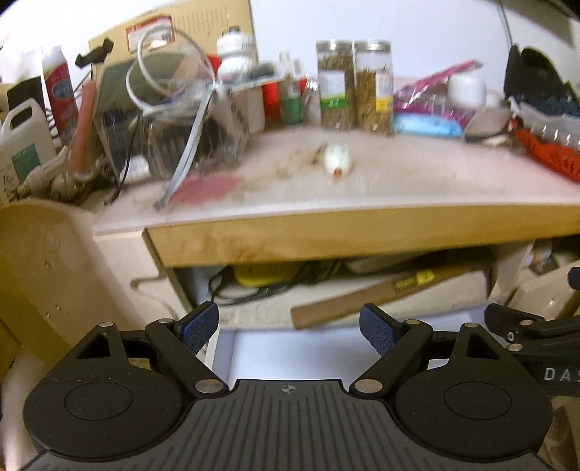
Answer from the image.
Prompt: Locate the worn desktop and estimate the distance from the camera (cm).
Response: [398, 177], 24 cm

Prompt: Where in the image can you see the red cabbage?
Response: not found

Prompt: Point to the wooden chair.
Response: wooden chair not found

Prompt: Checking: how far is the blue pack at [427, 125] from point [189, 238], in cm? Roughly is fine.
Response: 39 cm

